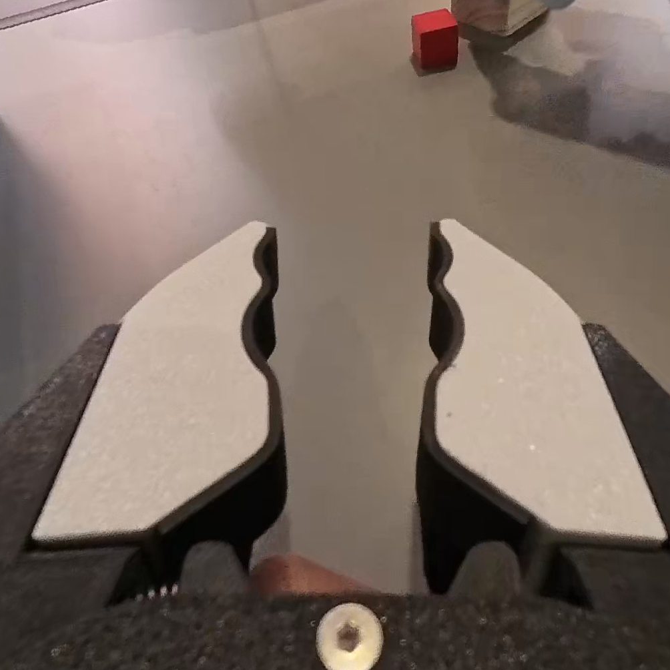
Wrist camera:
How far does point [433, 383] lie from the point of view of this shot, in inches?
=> 3.2 in
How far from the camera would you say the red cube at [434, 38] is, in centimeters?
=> 31.7 cm
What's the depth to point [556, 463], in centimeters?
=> 7.1 cm
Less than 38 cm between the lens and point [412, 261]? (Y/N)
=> Y
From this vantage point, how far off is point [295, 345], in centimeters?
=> 23.5 cm
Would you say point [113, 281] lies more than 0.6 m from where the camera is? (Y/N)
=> N
